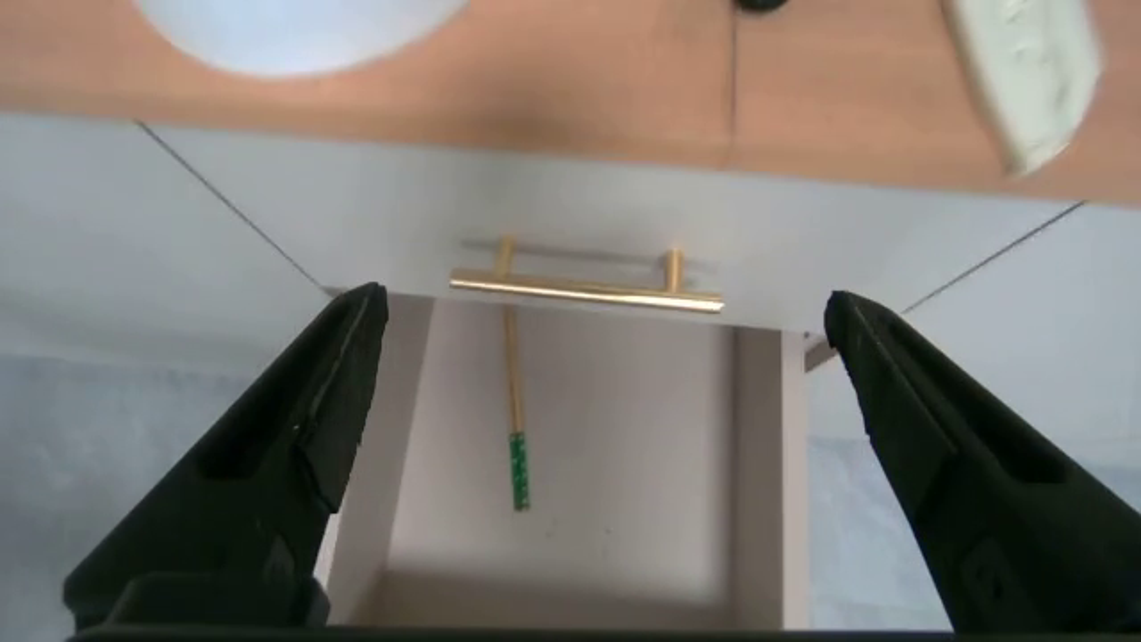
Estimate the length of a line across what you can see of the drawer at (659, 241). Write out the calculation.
True size ≈ 41.1 cm
Edge pixels: (233, 203), (963, 269)
Size in the image = √((963 − 233)² + (269 − 203)²) = 733 px
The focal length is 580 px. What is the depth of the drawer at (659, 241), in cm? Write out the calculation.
Distance = focal length × true size ÷ size in the image = 580 × 41.1 ÷ 733 = 32.5 cm
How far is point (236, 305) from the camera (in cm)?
48.1
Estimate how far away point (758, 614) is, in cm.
45.6
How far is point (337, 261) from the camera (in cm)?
37.7
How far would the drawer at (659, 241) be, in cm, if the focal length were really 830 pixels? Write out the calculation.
Distance = focal length × true size ÷ size in the image = 830 × 41.1 ÷ 733 = 46.5 cm
